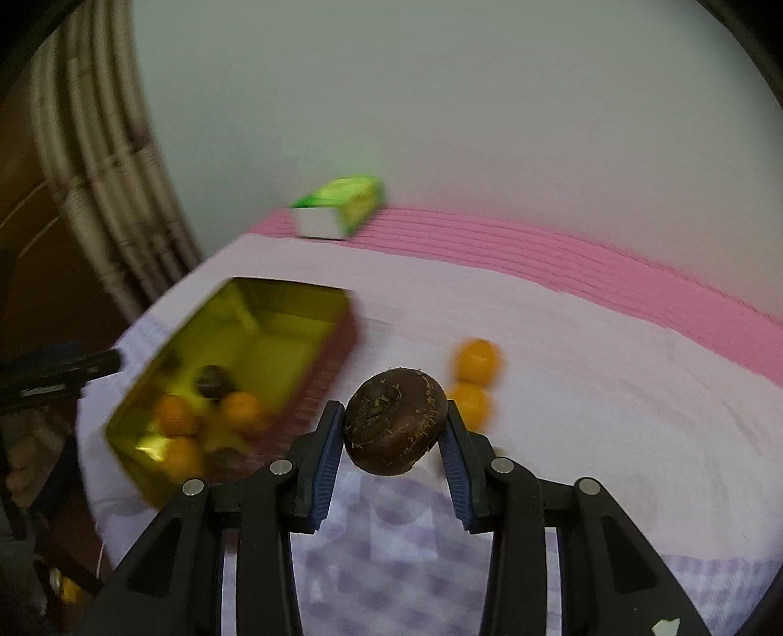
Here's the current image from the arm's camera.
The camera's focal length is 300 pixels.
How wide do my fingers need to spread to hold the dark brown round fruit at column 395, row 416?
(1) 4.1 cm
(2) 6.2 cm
(1)

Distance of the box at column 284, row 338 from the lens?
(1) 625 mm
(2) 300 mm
(2)

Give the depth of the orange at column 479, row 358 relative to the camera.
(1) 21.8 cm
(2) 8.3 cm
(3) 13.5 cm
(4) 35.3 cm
(1)

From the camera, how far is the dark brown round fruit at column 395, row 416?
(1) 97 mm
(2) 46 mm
(1)

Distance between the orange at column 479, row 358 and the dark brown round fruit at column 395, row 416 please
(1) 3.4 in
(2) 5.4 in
(2)

